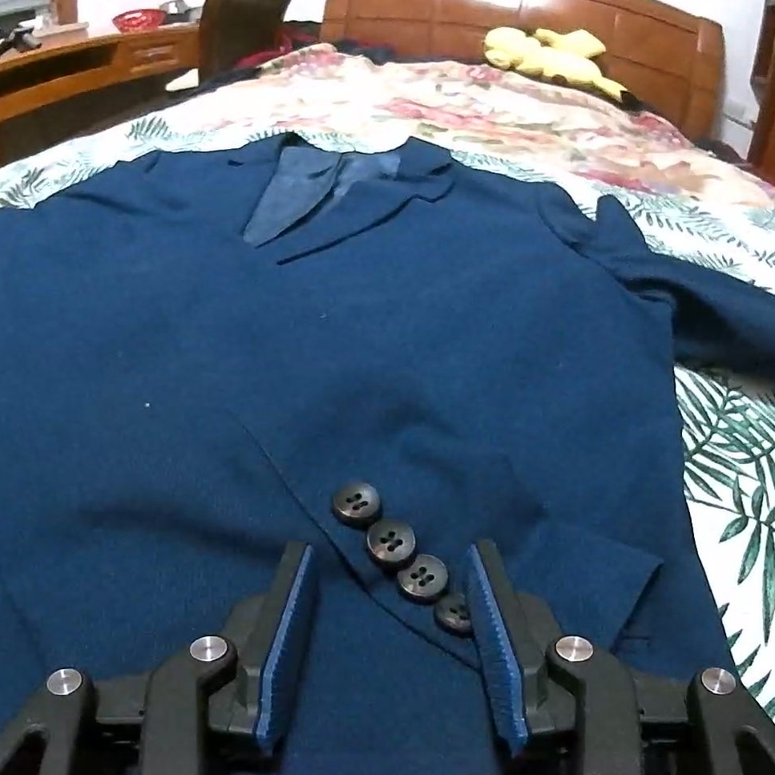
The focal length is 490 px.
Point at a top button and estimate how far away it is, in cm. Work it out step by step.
Position in the image: (354, 506)
Endpoints: (333, 505), (381, 505)
Span in pixels = 381 - 333 = 48 px
Physical span ≈ 1.3 cm
Distance from the camera = focal length * physical span / span in pixels = 490 * 1.3 / 48 = 13.3 cm
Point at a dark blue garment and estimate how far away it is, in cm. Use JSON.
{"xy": [159, 393], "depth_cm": 15.4}
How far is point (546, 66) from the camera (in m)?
1.152
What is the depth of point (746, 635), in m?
0.115
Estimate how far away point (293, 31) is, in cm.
127.9
